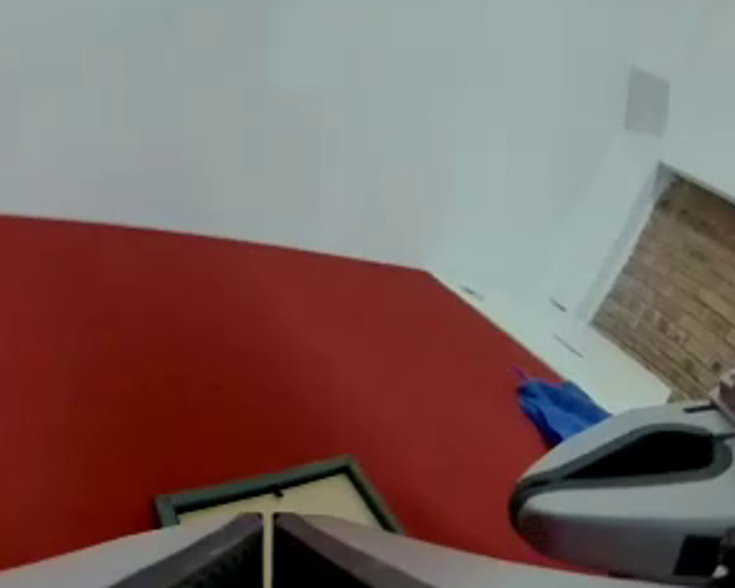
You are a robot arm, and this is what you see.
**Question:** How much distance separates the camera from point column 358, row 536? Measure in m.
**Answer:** 0.086 m.

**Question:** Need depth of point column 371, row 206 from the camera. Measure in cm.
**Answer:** Estimated at 78.1 cm.

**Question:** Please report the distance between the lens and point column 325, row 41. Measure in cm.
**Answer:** Roughly 55.2 cm from the viewpoint.

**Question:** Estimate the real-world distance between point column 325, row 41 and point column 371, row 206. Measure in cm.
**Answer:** About 32.3 cm, straight-line.

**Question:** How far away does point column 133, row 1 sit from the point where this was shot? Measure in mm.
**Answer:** Its depth is about 358 mm.

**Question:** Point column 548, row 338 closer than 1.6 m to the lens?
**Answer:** yes

